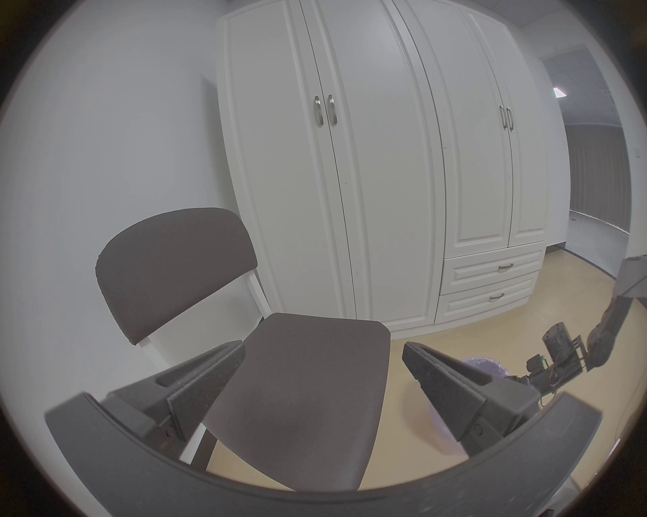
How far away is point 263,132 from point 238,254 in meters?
0.445

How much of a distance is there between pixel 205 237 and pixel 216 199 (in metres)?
0.563

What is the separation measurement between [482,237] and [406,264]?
0.384 metres

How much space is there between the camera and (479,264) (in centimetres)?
64.0

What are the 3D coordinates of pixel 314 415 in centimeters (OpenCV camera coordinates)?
(-1.4, 25.8, 22.8)

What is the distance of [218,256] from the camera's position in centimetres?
39.2

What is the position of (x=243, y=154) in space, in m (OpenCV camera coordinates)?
(-0.298, -0.390, 0.555)

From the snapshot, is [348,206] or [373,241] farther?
[373,241]

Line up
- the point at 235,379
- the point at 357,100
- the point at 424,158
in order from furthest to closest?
1. the point at 424,158
2. the point at 357,100
3. the point at 235,379

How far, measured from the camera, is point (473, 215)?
1.877 ft

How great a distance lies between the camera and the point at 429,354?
7.0 cm

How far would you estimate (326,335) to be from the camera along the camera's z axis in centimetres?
41.0

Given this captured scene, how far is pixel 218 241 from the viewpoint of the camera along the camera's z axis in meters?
0.396

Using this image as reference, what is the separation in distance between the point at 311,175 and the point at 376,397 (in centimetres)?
63.8

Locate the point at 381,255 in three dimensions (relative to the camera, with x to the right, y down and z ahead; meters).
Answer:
(0.228, -0.018, 0.667)

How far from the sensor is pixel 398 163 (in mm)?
534

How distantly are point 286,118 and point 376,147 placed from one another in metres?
0.326

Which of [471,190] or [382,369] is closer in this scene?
[382,369]

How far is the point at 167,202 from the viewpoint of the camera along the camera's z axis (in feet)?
1.665

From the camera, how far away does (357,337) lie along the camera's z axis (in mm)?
389

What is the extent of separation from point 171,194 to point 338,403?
84.0 cm

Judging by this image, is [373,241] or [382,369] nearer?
[382,369]

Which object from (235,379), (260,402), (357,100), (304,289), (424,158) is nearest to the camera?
(260,402)
